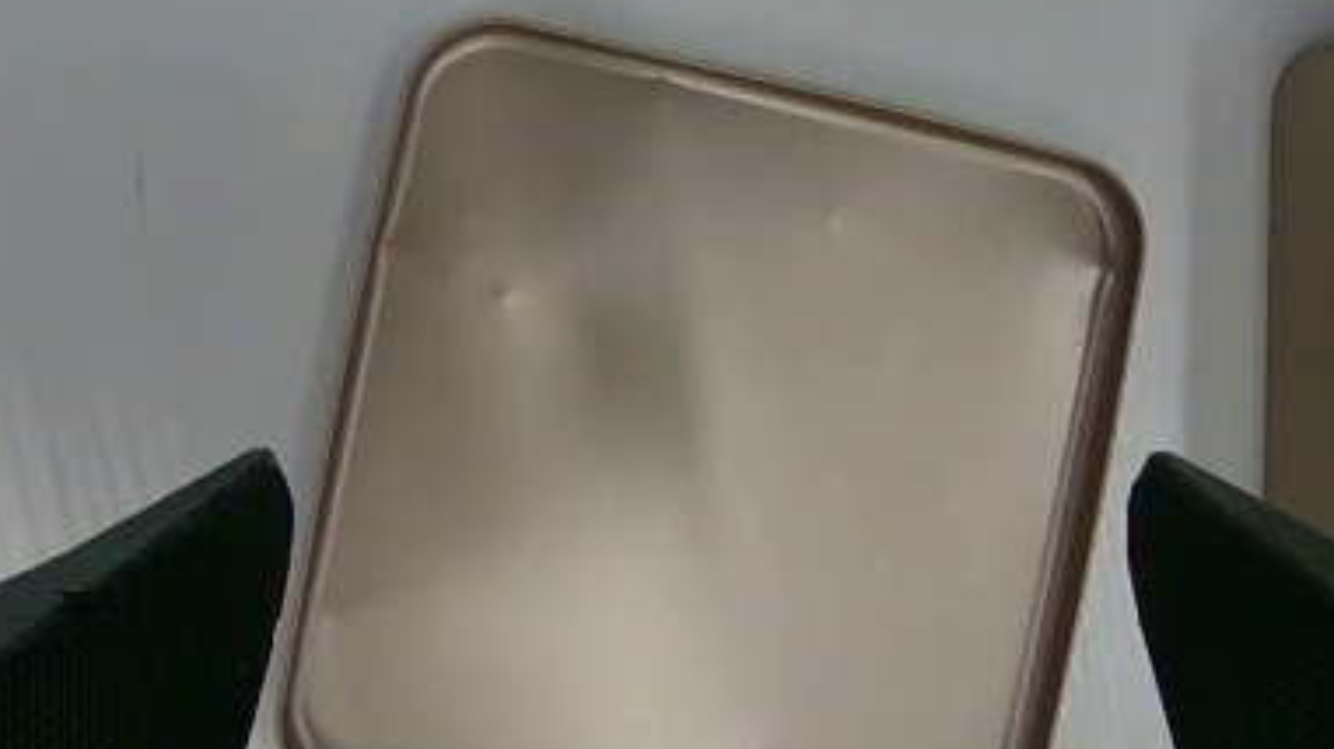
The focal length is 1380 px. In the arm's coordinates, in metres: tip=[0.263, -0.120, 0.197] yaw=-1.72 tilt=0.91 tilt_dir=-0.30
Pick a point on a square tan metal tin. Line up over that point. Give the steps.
Square tan metal tin: at (740, 369)
Going straight down, the gripper lands at: (570, 419)
Gap right in the image ~ 0.042 m
Gap up in the image ~ 0.011 m
Image right, in the arm's axes = (cos(yaw), sin(yaw)) = (cos(-1.72), sin(-1.72)) = (-0.149, -0.989)
Image up, in the arm's axes = (-sin(yaw), cos(yaw)) = (0.989, -0.149)
Move = gap right * image right + gap up * image up = 0.042 * (-0.149, -0.989) + 0.011 * (0.989, -0.149) = (0.005, -0.043) m
Target = tip + move = (0.263, -0.120) + (0.005, -0.043) = (0.268, -0.163) m
Distance to move = sqrt(0.005**2 + (-0.043)**2) = 0.043 m
Lined up before moving (within 0.02 m)? 0.043 >= 0.02, so no
